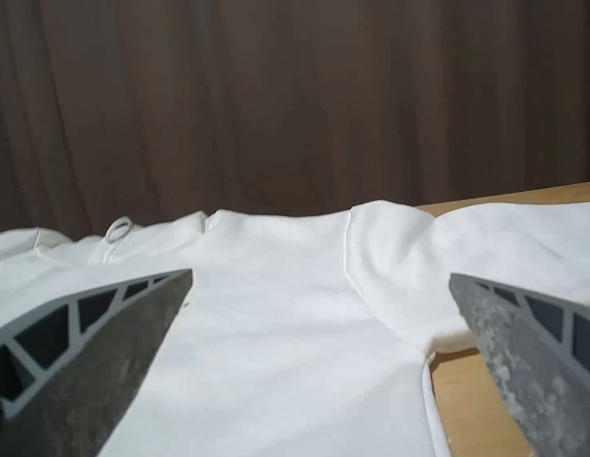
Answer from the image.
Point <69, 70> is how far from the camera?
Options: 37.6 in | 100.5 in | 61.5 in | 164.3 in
37.6 in
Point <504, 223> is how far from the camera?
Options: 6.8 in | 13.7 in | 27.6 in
13.7 in
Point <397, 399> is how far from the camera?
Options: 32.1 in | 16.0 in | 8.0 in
8.0 in
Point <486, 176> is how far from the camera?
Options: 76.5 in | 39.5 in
39.5 in
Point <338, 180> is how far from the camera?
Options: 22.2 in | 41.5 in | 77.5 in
41.5 in
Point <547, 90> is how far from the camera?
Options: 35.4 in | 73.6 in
35.4 in
